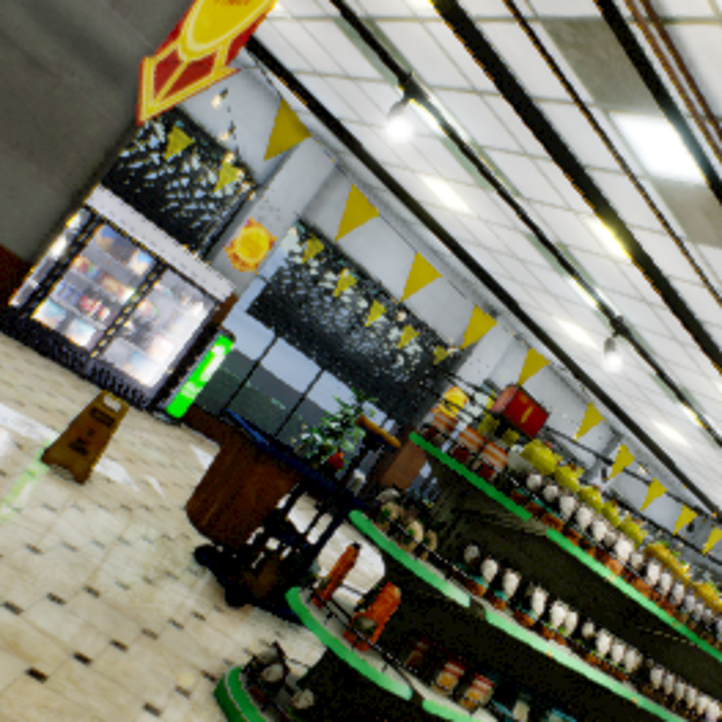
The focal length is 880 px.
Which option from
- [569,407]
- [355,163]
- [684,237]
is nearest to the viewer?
[684,237]

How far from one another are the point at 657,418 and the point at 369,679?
40.5ft

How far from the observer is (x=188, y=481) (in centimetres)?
1074

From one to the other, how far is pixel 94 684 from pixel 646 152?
5.76 metres

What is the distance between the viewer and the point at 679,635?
597 centimetres

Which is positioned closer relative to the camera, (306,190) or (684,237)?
(684,237)

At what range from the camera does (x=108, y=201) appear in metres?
12.5

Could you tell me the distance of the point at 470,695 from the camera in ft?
16.5

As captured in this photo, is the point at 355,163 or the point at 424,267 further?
the point at 355,163

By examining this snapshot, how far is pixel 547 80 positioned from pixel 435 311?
9.37m

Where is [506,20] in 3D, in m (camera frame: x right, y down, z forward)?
(1.21, -2.63, 7.12)

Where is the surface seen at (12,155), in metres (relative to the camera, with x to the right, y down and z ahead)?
(-1.22, -0.72, 3.56)

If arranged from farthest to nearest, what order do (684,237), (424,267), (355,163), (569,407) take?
(569,407) → (355,163) → (684,237) → (424,267)

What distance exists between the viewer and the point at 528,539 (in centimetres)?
560

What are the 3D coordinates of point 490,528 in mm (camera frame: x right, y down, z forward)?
(842, 1077, 5418)

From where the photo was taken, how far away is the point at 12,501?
6.29 metres

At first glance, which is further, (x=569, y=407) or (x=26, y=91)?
(x=569, y=407)

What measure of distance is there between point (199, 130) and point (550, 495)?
34.0ft

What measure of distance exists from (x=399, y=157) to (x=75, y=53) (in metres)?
9.25

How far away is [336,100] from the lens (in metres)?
12.2

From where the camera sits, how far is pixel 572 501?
4991mm

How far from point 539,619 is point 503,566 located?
0.40 meters

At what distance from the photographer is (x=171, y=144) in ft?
44.6
